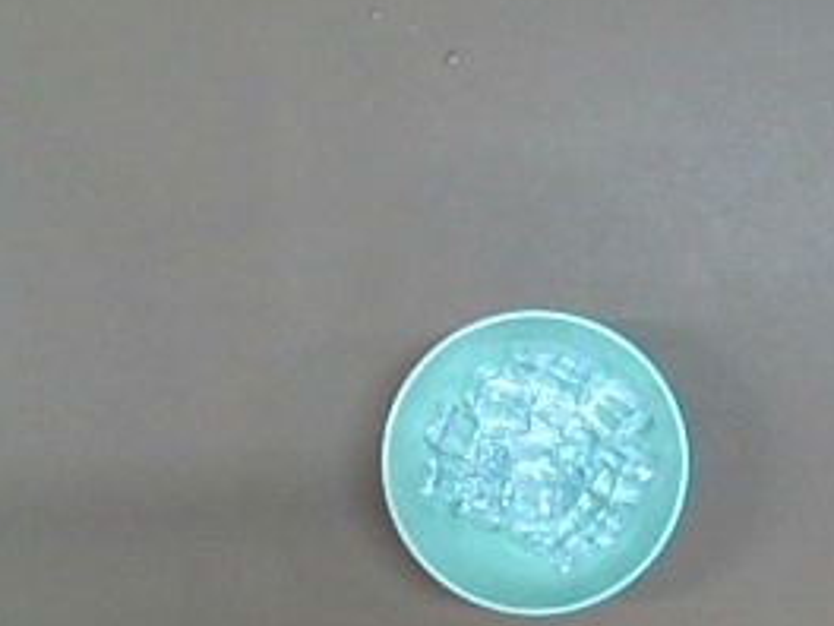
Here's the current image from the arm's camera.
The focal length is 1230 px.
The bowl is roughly 0.137 metres across.
